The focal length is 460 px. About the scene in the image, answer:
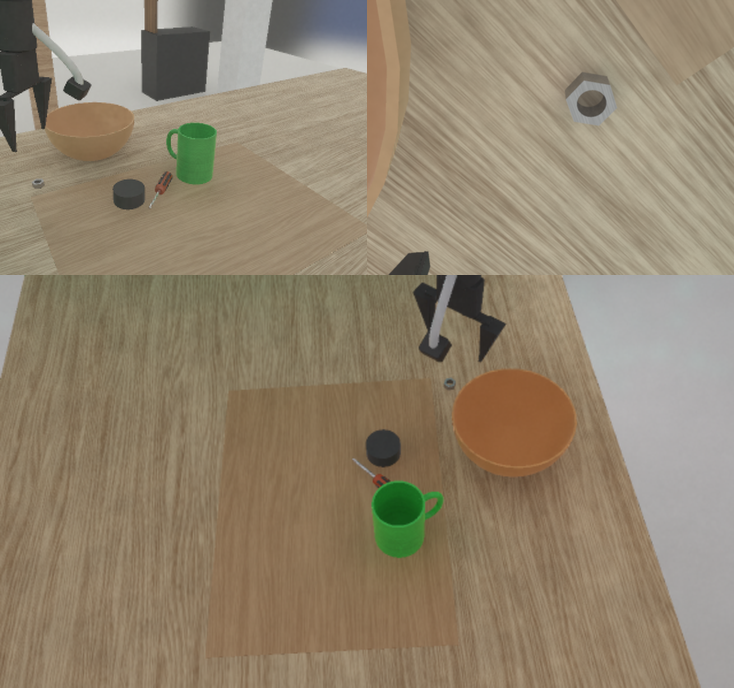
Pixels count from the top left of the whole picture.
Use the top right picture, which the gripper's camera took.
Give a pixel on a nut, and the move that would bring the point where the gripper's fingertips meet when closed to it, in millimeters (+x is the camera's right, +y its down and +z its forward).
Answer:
[595, 110], offset (5, -44, 83)

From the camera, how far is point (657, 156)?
220 millimetres

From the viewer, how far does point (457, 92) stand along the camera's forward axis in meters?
0.202

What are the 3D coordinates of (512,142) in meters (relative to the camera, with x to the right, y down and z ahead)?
(-0.018, 0.002, 0.214)

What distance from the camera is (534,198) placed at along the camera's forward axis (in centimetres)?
23.0

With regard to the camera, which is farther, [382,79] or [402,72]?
[382,79]

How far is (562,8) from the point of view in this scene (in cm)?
18.5

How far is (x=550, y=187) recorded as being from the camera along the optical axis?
22.7 centimetres

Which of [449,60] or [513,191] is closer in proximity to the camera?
[449,60]

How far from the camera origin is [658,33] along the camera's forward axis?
0.623ft

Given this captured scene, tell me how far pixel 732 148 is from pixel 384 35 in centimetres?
17.1

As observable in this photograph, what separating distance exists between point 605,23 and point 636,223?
0.107 m

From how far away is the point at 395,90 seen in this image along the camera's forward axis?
0.108 m

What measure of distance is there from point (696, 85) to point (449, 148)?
0.115 metres

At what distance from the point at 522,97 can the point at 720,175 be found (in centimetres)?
10.4

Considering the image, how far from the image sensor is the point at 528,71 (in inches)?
7.78

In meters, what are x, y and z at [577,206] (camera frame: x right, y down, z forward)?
(0.013, 0.035, 0.233)

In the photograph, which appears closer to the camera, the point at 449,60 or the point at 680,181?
the point at 449,60
